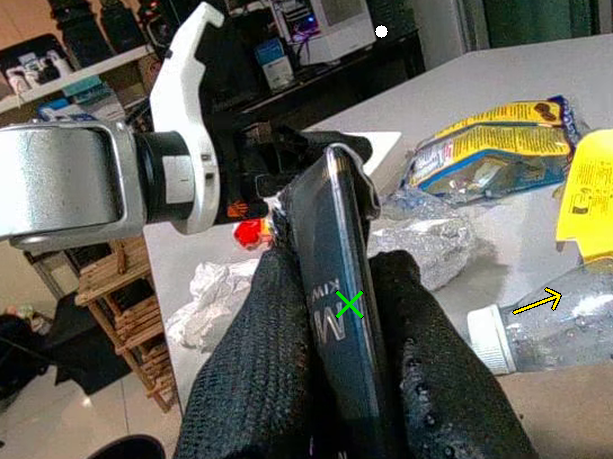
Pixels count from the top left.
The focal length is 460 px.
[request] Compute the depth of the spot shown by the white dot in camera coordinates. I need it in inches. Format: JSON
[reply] {"answer_in": 51}
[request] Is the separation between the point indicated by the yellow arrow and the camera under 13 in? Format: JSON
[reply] {"answer": true}
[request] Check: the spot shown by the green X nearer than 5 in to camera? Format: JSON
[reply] {"answer": true}
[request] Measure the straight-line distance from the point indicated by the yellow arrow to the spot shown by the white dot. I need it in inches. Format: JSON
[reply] {"answer_in": 50}
